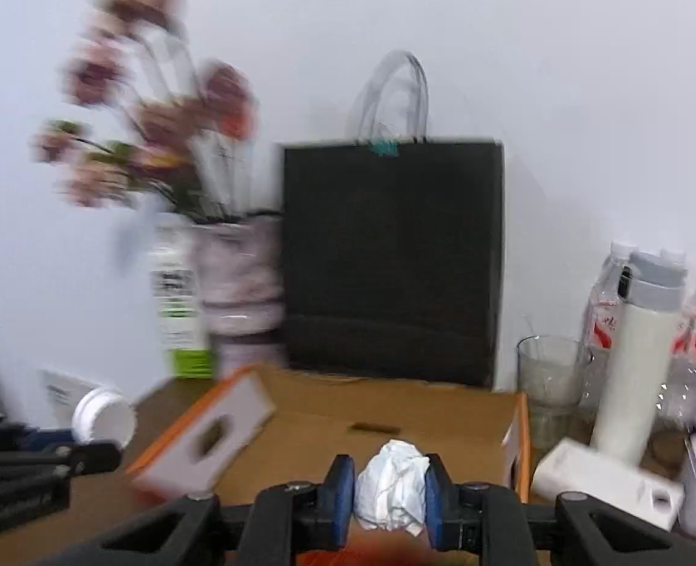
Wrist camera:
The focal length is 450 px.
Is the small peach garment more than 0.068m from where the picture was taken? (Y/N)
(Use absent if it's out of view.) absent
What depth does the camera see the spot at (578, 42) at? (in m) Digits only. 0.412
Does this frame include the crumpled paper ball? (Y/N) Y.
